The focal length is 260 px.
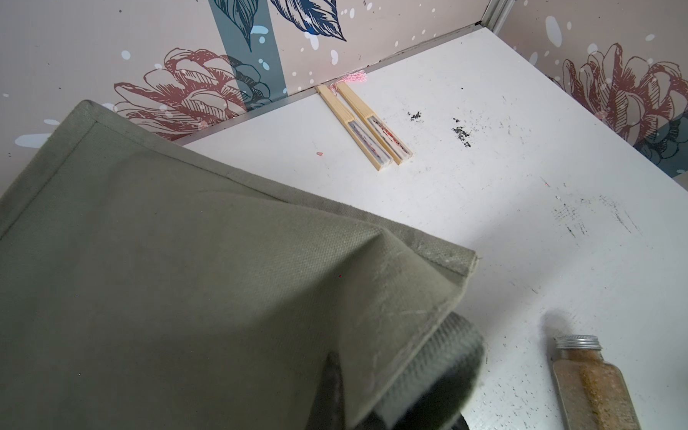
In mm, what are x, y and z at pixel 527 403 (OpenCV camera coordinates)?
(223, 214, 313)

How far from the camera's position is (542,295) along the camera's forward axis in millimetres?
370

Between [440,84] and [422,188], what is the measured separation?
9.89 inches

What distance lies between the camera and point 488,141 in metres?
0.49

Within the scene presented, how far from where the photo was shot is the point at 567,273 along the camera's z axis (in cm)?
38.7

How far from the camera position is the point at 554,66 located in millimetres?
614

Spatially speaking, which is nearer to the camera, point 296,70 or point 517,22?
point 296,70

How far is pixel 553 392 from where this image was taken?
0.32 m

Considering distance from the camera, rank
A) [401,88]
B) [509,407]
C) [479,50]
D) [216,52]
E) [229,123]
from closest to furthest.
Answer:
[509,407] → [216,52] → [229,123] → [401,88] → [479,50]

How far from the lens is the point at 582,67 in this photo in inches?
22.37

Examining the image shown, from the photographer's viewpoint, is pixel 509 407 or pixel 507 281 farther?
pixel 507 281

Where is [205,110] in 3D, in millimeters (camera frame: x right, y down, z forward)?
(-248, -175, 464)

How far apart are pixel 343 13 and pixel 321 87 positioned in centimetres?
12.3

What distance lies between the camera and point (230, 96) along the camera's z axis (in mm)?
471

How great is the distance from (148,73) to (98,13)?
0.08 meters

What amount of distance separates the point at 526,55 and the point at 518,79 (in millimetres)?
150

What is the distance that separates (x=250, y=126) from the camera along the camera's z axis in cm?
46.5
